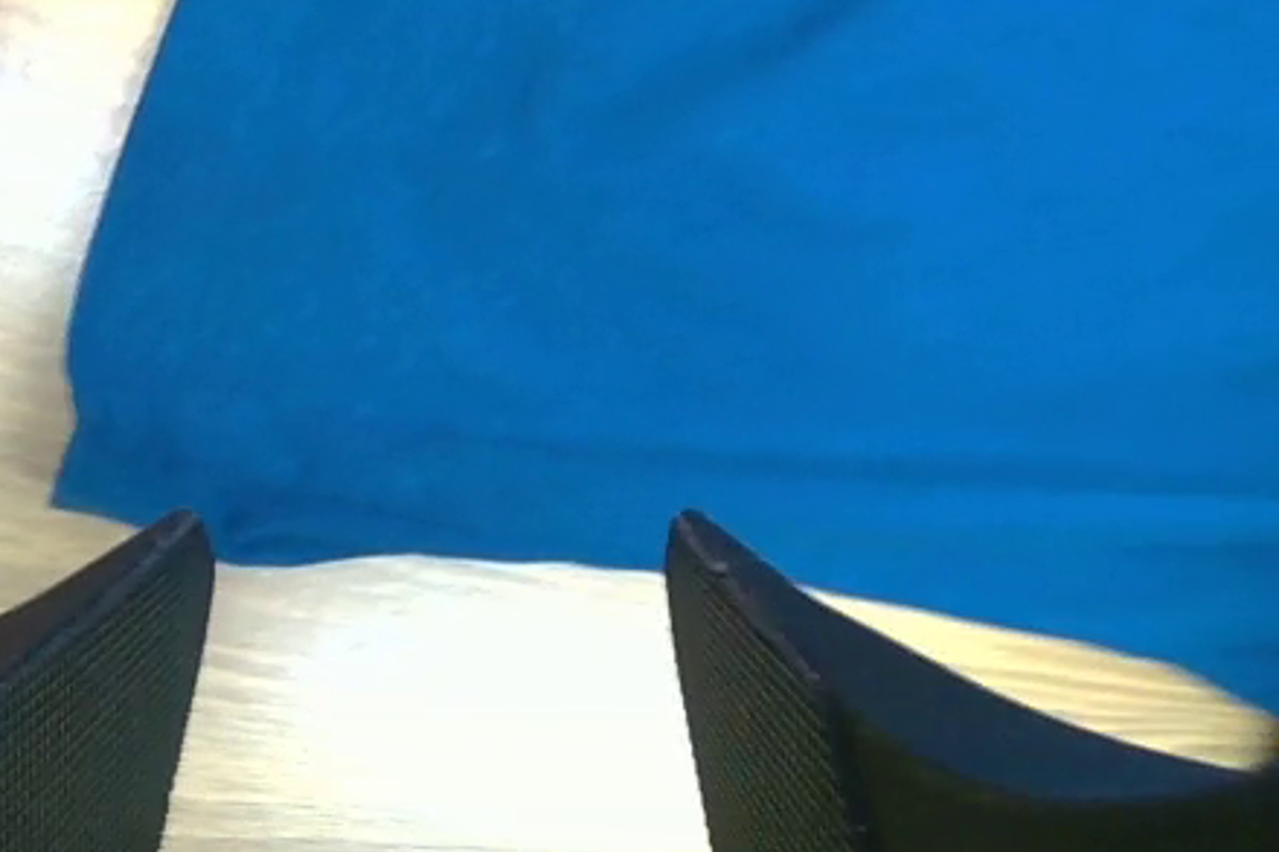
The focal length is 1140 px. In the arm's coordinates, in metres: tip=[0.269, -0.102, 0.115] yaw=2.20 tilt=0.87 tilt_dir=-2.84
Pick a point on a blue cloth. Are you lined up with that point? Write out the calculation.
Blue cloth: at (824, 120)
Going straight down, the gripper lands at: (278, 457)
Gap right in the image ≈ 0.135 m
Gap up in the image ≈ 0.079 m
Image right, in the arm's axes = (cos(yaw), sin(yaw)) = (cos(2.20), sin(2.20)) = (-0.589, 0.808)
Image up, in the arm's axes = (-sin(yaw), cos(yaw)) = (-0.808, -0.589)
Move = gap right · image right + gap up · image up = 0.135 · (-0.589, 0.808) + 0.079 · (-0.808, -0.589) = (-0.143, 0.063) m
Target = tip + move = (0.269, -0.102) + (-0.143, 0.063) = (0.126, -0.039) m
Distance to move = √((-0.143)² + 0.063²) = 0.156 m
Lined up (within 0.02 m)? 0.156 ≥ 0.02, so no
